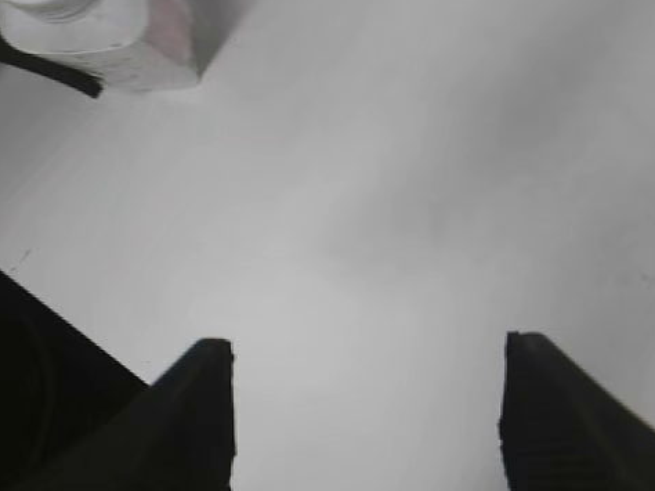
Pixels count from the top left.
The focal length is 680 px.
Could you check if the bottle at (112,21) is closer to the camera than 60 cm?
yes
